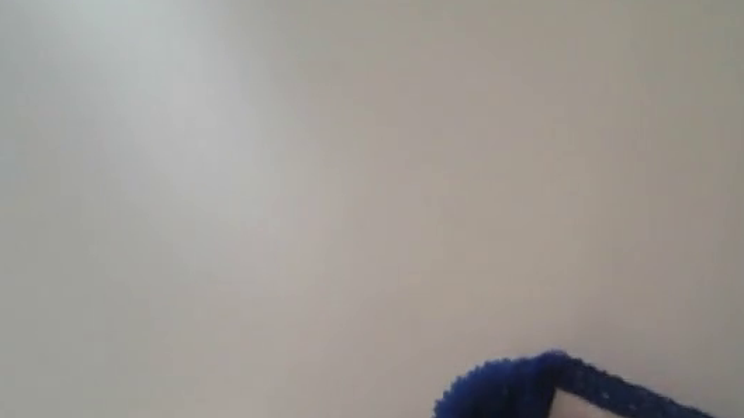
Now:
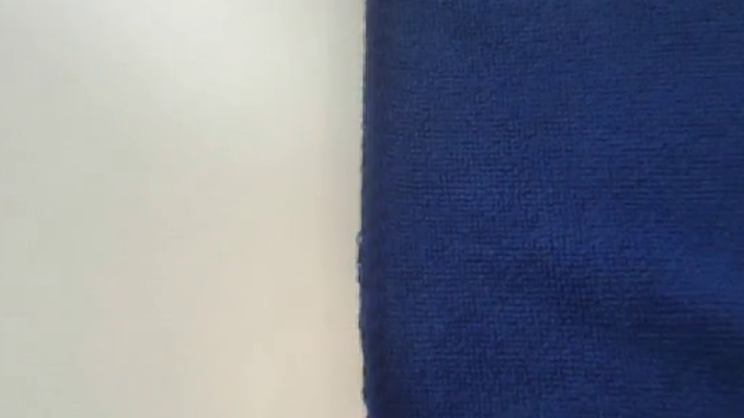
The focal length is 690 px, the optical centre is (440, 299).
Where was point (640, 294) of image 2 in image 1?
out of view
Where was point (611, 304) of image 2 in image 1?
out of view
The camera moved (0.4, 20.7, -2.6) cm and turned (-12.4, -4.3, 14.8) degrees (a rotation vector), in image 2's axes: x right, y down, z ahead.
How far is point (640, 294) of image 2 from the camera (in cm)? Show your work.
Same point in image 1: out of view, so can't triangulate
Depth ≈ 13.2 cm
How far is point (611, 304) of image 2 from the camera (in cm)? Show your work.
Same point in image 1: out of view, so can't triangulate
Depth ≈ 13.3 cm
